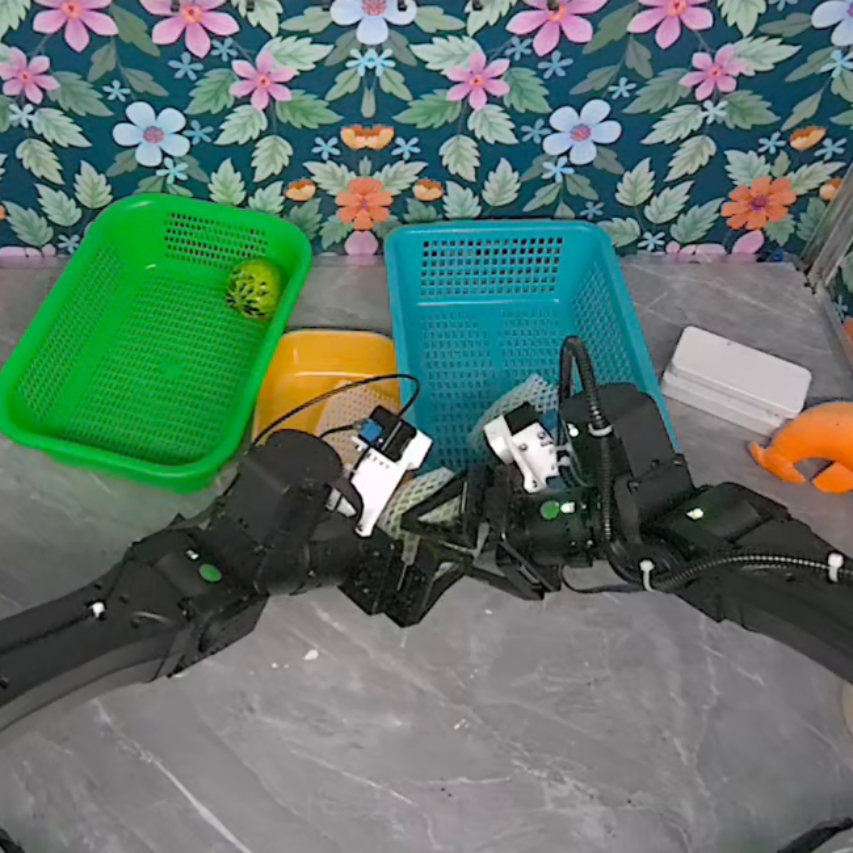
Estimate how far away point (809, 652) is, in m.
0.56
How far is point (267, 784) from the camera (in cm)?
83.9
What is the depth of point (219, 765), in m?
0.85
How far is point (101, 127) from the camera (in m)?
1.11
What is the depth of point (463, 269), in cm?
114.9
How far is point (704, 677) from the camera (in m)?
0.90
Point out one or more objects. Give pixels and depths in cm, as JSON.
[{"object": "dark speckled custard apple", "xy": [252, 290], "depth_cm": 111.1}, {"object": "green plastic basket", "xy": [141, 365], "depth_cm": 111.7}]
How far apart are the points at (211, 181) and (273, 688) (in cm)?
59.6
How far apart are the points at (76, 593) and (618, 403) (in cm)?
38.3
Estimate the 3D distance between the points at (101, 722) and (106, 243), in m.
0.55
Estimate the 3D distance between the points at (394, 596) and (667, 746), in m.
0.33
